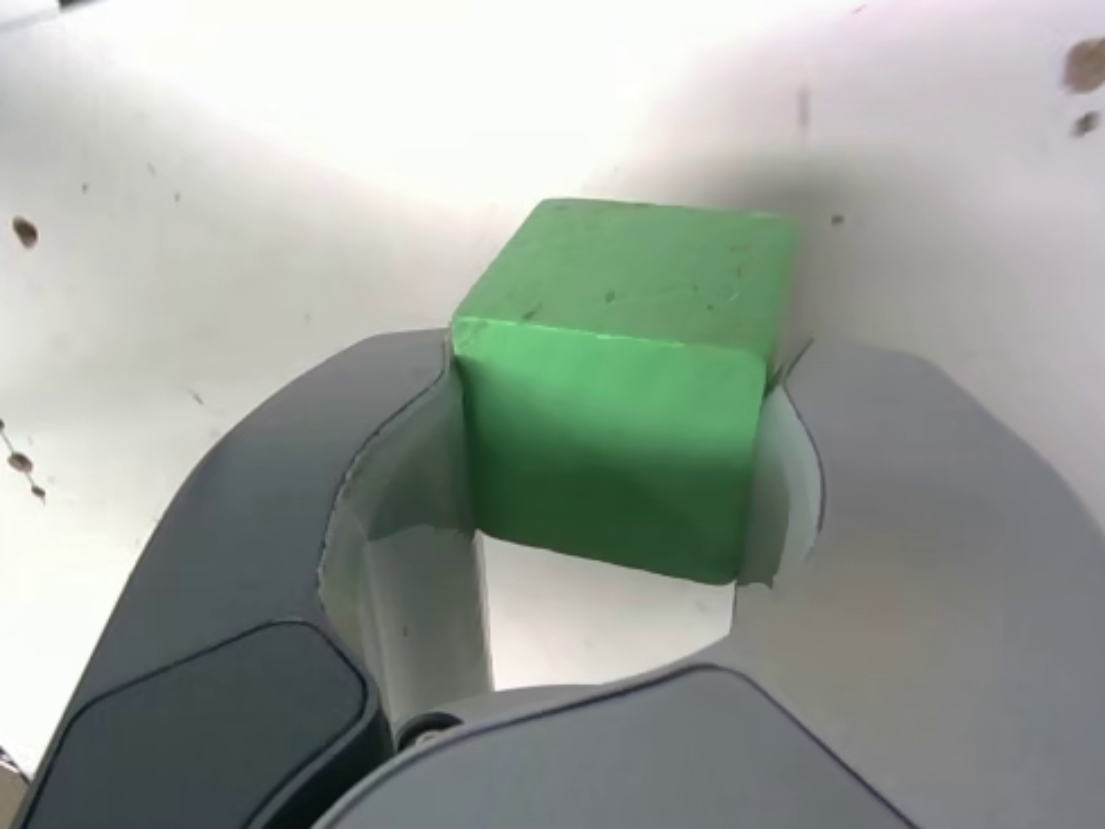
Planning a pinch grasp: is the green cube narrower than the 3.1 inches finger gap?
yes
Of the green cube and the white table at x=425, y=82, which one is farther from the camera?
the white table
